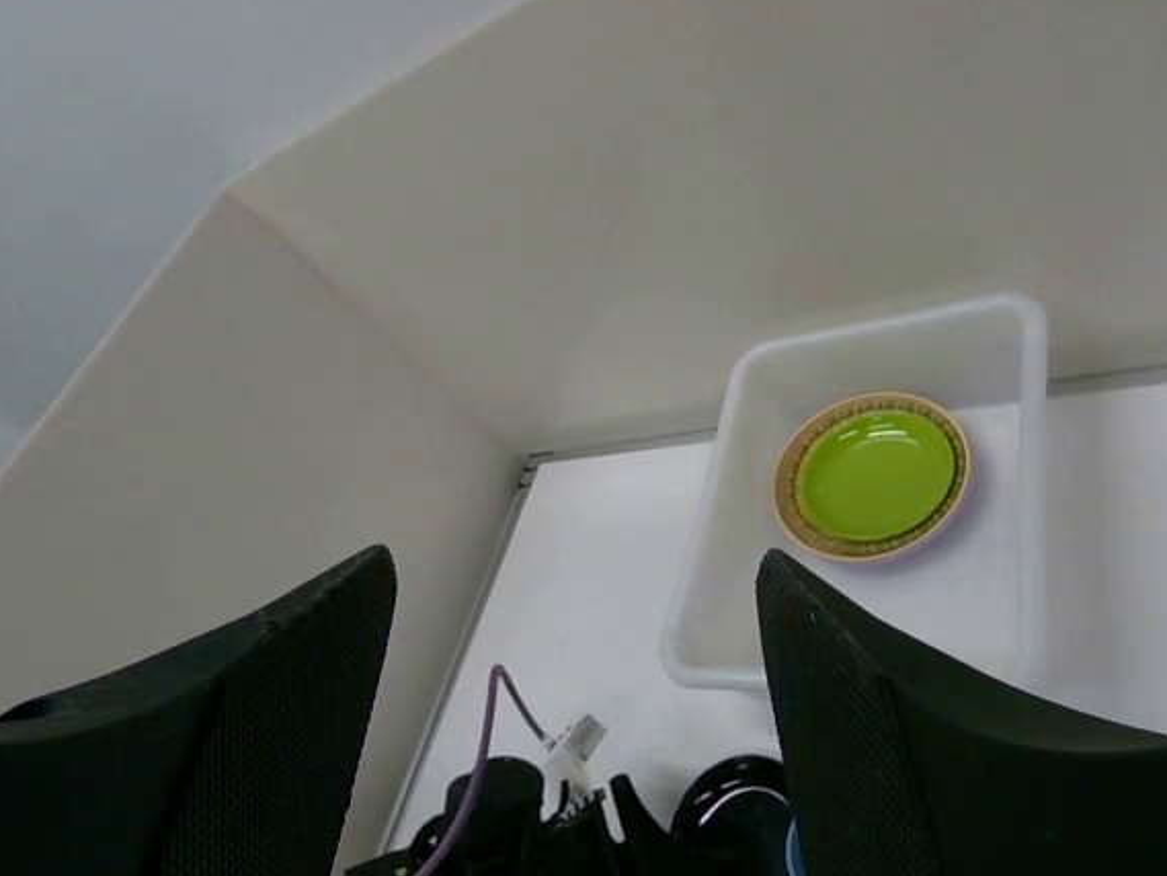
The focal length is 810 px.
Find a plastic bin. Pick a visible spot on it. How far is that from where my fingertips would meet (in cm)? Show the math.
Where the fingertips would meet: at (572, 563), depth ≈ 14.9 cm
Plastic bin: at (967, 589), depth ≈ 72.5 cm
Forward = object depth − fingertip depth = 72.5 − 14.9 = 57.6 cm
Right of the fingertips ≈ 33.4 cm
Down from the fingertips ≈ 9.9 cm
Total distance = √(forward² + right² + down²) = √(57.6² + 33.4² + 9.9²) = 67.3 cm
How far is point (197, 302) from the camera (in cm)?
88.7
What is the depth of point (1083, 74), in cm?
56.1
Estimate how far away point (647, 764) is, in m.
0.809
